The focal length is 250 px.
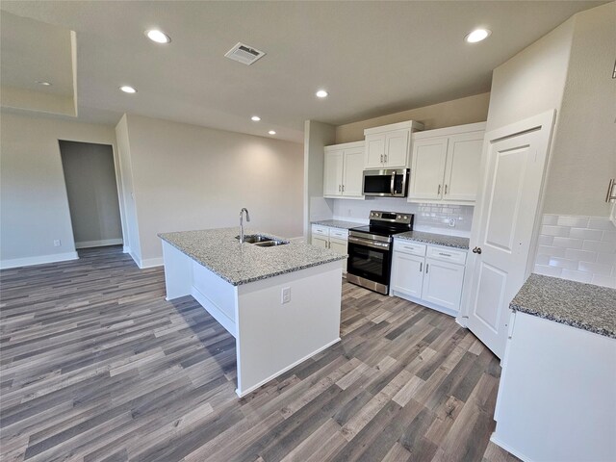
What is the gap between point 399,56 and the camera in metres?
2.14

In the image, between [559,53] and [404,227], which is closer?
[559,53]

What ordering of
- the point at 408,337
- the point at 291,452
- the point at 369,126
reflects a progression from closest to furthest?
the point at 291,452 < the point at 408,337 < the point at 369,126

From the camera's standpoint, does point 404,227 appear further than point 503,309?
Yes

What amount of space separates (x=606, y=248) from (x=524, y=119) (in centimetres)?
109

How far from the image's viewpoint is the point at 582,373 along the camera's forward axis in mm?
1230

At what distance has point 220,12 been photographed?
5.45 ft

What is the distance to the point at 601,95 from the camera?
63.6 inches

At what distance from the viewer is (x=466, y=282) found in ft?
9.05

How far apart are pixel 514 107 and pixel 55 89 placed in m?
5.98

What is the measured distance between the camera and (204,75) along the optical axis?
259 cm

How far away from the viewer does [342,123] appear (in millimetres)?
4461

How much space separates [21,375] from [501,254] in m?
4.13

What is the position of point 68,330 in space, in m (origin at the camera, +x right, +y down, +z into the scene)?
(-2.51, 1.04, 2.63)

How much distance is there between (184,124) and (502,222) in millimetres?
5111

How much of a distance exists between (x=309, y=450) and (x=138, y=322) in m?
2.34

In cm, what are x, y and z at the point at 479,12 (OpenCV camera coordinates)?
(111, -140, 162)

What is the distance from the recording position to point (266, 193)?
6152mm

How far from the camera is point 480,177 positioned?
2.51m

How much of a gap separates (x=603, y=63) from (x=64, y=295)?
5.88 metres

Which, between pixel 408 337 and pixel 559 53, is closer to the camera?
pixel 559 53

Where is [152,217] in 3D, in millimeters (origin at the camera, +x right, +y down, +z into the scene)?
(-2826, -254, 4566)

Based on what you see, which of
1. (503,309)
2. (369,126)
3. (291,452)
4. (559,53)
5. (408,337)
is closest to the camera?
(291,452)
